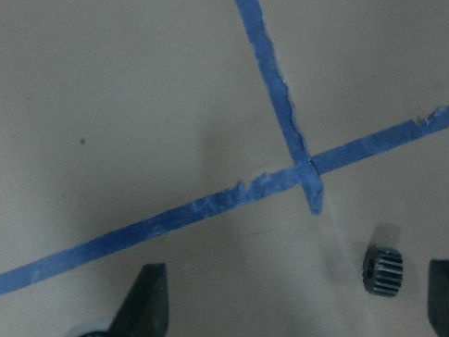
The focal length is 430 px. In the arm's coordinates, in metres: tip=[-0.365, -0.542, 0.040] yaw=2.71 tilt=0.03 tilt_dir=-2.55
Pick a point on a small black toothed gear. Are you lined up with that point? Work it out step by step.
Small black toothed gear: pixel (383, 263)
Going straight down, the gripper lands at: (286, 227)
Gap right in the picture: about 0.045 m
Gap up in the picture: about -0.016 m
Picture right, in the arm's axes = (cos(yaw), sin(yaw)) = (cos(2.71), sin(2.71)) = (-0.908, 0.418)
Picture up, in the arm's axes = (-sin(yaw), cos(yaw)) = (-0.418, -0.908)
Move = gap right * picture right + gap up * picture up = 0.045 * (-0.908, 0.418) + (-0.016) * (-0.418, -0.908) = (-0.034, 0.033) m
Goal = tip + move = (-0.365, -0.542) + (-0.034, 0.033) = (-0.399, -0.509) m
Length of the move = sqrt((-0.034)^2 + 0.033^2) = 0.047 m
Lined up (within 0.02 m)? 0.047 >= 0.02, so no
